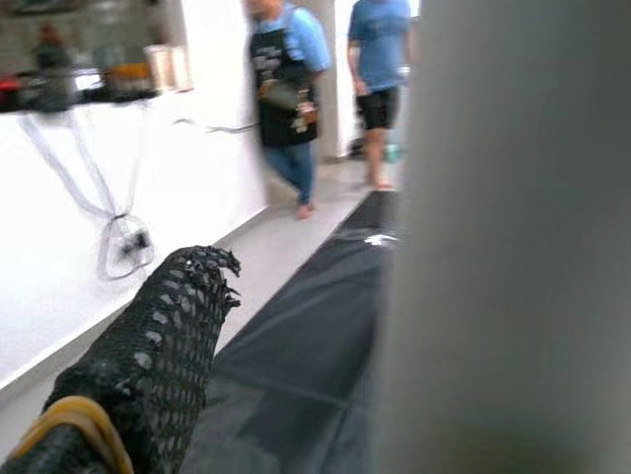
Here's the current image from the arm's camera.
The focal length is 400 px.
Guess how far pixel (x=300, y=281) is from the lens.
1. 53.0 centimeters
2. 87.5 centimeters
1
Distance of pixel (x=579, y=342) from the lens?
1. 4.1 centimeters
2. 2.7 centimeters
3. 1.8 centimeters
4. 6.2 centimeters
4
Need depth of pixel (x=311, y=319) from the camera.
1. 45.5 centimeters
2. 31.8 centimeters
1
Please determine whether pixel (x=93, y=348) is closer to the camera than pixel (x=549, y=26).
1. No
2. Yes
2
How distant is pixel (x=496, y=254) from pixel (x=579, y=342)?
1.8 centimeters
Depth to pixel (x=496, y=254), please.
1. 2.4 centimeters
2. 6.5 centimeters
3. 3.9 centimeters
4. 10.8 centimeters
2
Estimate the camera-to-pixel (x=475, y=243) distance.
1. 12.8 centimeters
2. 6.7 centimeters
2
